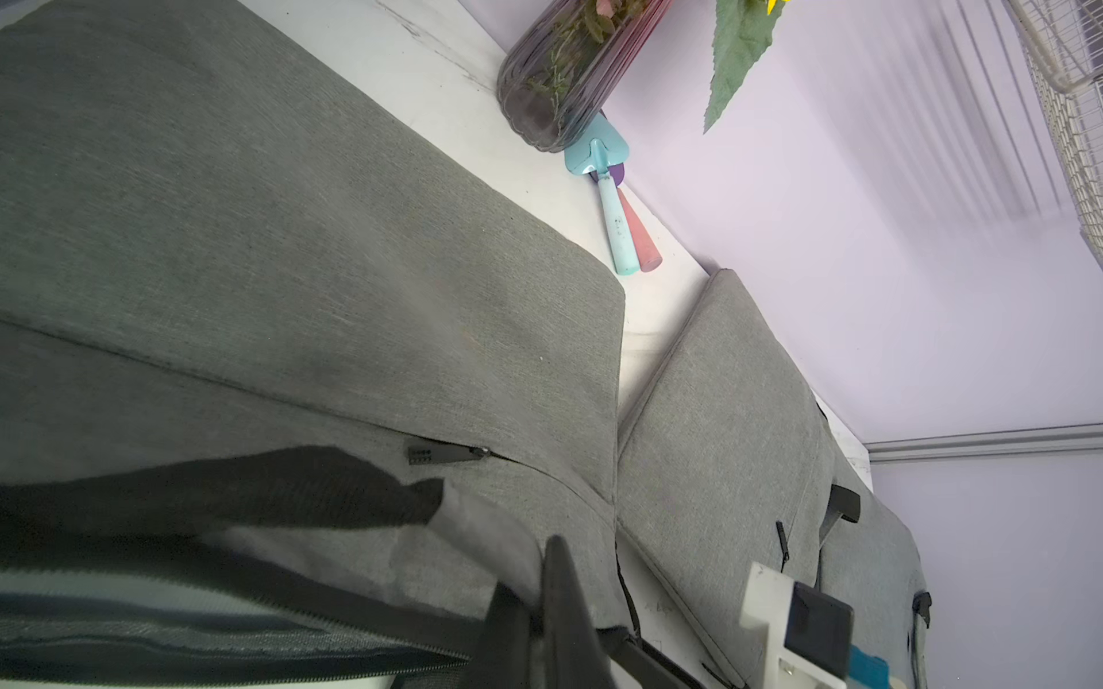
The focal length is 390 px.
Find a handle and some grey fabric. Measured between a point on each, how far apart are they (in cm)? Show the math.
Handle: pixel (626, 262), depth ≈ 42.7 cm
Grey fabric: pixel (729, 446), depth ≈ 39.6 cm
Gap across the image ≈ 20.8 cm
Depth gap = 42.7 − 39.6 = 3.1 cm
Straight-line distance = √(gap across the image² + depth gap²) = √(20.8² + 3.1²) = 21.0 cm
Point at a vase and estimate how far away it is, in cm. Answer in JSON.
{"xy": [565, 65], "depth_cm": 36.7}
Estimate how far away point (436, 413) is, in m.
0.23
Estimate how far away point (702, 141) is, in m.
0.48
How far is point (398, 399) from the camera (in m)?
0.22
